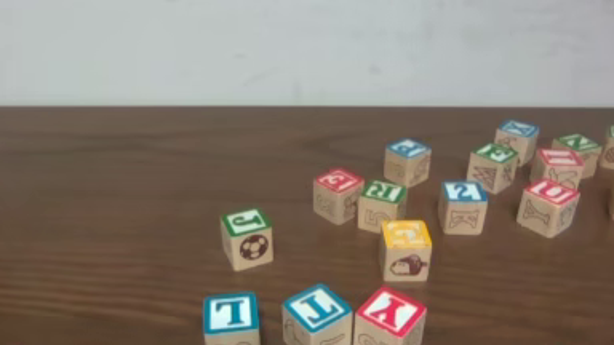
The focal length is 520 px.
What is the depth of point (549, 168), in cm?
42.3
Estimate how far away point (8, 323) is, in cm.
33.5
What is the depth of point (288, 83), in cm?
60.9
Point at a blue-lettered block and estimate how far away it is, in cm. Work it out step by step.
Pixel: (231, 309)
Edge pixels: (205, 333), (258, 328)
Span in pixels = √((258 − 205)² + (333 − 328)²) = 53 px
True span ≈ 2.9 cm
Distance from the camera = focal length × true span / span in pixels = 520 × 2.9 / 53 = 28.5 cm
